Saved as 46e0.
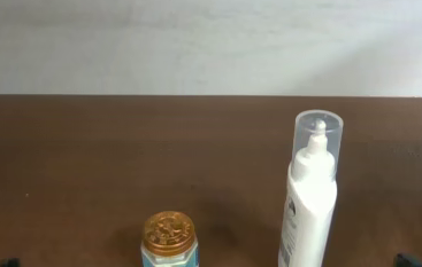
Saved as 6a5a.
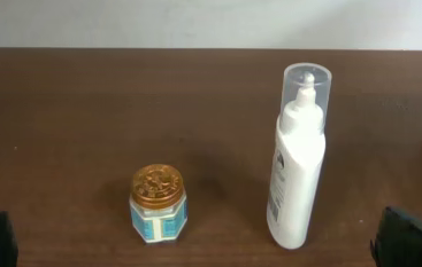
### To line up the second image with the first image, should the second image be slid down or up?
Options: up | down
down

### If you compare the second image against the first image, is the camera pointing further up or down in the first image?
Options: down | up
up

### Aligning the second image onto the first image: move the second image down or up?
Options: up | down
down

